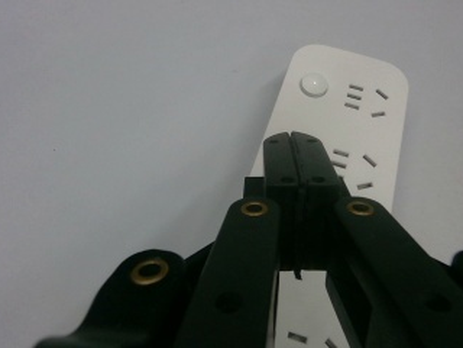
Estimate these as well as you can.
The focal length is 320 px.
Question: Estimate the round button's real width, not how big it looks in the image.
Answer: Approximately 1.5 centimetres.

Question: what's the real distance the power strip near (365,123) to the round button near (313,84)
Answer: Approximately 3.5 centimetres.

